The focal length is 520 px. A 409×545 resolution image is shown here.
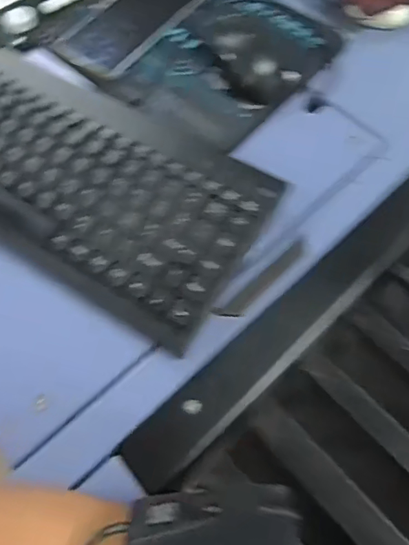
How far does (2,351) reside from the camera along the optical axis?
35.6cm

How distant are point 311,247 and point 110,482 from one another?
20.2cm

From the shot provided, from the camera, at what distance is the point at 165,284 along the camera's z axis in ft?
1.155

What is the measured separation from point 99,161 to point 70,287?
3.91 inches

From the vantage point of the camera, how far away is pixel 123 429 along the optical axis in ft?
1.106

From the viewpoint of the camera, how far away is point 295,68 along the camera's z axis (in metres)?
0.448

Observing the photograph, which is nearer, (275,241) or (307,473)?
(307,473)

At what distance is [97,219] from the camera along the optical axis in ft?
1.221

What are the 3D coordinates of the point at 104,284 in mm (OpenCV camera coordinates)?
(-67, 7, 355)

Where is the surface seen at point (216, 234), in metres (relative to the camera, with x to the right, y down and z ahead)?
(0.008, -0.028, 0.365)

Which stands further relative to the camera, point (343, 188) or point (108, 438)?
point (343, 188)

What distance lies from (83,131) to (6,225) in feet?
0.303

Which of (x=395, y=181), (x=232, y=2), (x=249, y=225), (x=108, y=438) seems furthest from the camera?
(x=232, y=2)

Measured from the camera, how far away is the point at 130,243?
364 mm

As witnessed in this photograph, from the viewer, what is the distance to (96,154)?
391 mm

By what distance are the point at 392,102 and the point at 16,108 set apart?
0.325 metres

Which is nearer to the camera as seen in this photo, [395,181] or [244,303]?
[244,303]

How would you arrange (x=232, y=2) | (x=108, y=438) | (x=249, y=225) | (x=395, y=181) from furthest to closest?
(x=232, y=2) → (x=395, y=181) → (x=249, y=225) → (x=108, y=438)

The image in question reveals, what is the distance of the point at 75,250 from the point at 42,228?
3.5 centimetres

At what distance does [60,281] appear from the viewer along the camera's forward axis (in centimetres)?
36.3

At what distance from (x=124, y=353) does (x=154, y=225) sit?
0.089m

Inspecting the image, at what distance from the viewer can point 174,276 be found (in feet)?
1.159

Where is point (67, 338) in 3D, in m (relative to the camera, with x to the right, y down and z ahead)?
(-0.090, 0.042, 0.355)
